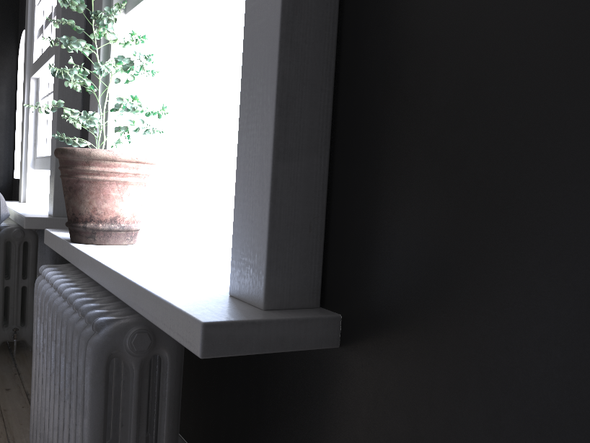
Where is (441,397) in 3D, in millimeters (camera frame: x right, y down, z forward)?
(235, 284, 1025)

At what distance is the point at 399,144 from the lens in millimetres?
1137

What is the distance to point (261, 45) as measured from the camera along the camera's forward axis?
4.35ft

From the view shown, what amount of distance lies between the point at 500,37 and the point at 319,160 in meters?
0.48

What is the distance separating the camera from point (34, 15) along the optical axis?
4.98 meters

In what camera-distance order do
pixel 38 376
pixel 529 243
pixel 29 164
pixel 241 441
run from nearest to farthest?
pixel 529 243, pixel 241 441, pixel 38 376, pixel 29 164

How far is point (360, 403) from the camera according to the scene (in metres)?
1.22

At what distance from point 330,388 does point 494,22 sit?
0.77 m

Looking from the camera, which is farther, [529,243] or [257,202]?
[257,202]

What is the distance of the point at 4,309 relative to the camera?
4.42m

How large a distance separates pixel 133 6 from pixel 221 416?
166cm

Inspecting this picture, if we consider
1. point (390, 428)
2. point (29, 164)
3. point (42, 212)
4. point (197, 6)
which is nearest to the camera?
point (390, 428)

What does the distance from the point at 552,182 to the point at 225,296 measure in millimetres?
786

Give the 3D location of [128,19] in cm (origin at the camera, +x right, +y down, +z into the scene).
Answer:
(-70, -84, 268)

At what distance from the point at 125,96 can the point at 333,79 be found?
161cm

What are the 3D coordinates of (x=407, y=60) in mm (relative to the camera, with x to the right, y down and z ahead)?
(199, -284, 1124)

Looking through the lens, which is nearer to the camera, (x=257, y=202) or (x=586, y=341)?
(x=586, y=341)

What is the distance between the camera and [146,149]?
2.85 metres

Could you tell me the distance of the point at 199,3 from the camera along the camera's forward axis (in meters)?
2.92

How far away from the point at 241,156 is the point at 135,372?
0.62m

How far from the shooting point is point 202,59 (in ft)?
9.65

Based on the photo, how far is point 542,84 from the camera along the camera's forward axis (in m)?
0.87
